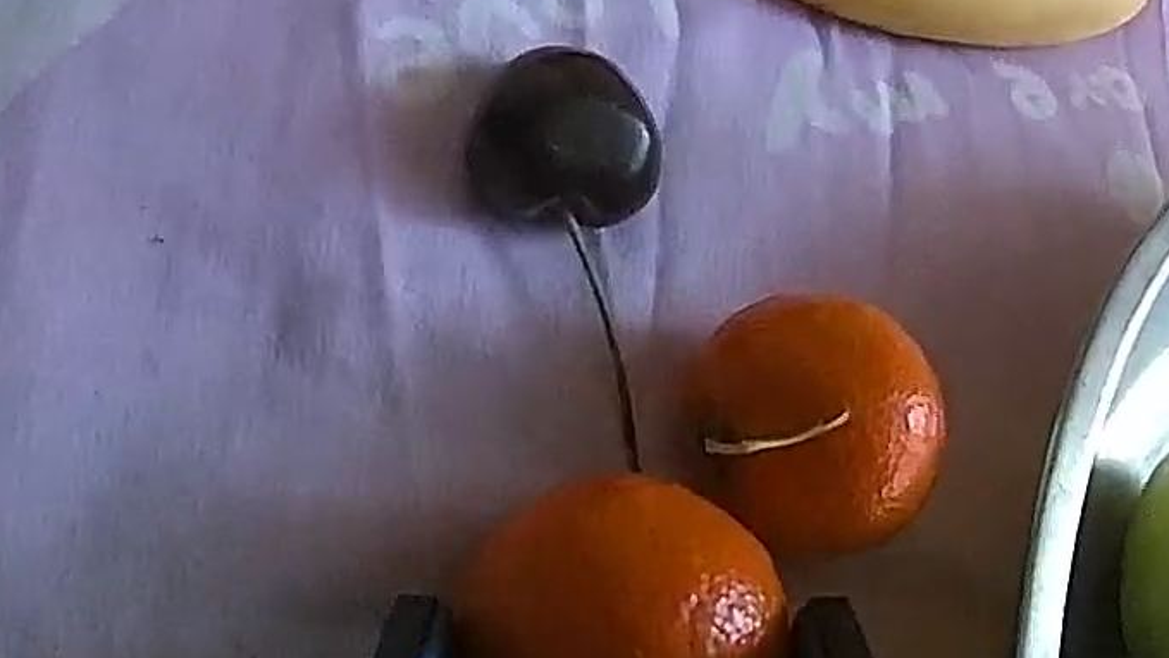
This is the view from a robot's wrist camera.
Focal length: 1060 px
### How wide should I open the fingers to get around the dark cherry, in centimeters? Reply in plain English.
Close to 2.7 cm.

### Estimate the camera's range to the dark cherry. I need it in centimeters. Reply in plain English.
14.3 cm from the camera.

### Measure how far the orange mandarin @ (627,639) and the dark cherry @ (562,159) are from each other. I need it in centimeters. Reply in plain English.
Close to 6.7 cm.

